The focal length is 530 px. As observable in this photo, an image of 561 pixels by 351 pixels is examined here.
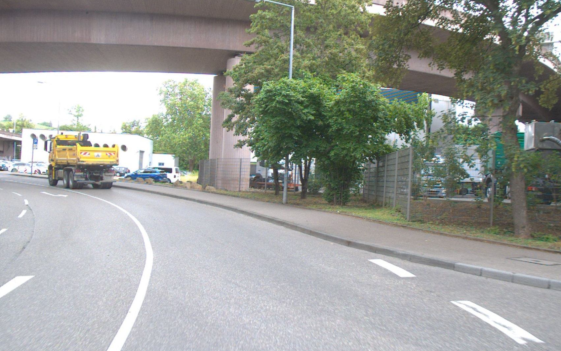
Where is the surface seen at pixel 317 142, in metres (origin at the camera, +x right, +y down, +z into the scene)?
(1.54, -1.31, 22.02)

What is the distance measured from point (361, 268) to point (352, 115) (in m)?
12.4

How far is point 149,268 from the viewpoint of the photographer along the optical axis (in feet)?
27.9

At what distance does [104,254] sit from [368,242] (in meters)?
5.07

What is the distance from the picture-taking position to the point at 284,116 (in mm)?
20426

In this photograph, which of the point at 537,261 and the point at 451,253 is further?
the point at 451,253

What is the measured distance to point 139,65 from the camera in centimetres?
3988

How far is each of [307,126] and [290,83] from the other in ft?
5.95

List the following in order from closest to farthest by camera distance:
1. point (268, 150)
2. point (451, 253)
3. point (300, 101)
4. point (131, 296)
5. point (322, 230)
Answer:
point (131, 296), point (451, 253), point (322, 230), point (300, 101), point (268, 150)

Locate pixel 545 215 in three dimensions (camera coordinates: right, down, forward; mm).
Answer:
(8415, 1198, 16828)

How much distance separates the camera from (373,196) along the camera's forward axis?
82.2ft

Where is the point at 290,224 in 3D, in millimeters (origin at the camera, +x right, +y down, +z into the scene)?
(278, 1286, 14619)

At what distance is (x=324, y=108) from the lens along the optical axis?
21.3 m

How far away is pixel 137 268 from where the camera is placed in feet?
27.9

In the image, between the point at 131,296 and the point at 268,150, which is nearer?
the point at 131,296

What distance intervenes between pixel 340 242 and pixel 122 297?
5858 millimetres

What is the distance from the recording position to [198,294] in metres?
6.80

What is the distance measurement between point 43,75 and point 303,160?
29.2 m

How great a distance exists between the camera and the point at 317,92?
20798mm

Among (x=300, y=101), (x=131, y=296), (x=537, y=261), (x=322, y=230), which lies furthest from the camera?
(x=300, y=101)

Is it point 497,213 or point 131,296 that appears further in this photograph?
point 497,213

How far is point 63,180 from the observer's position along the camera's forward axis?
35864 millimetres

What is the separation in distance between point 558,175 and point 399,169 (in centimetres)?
534
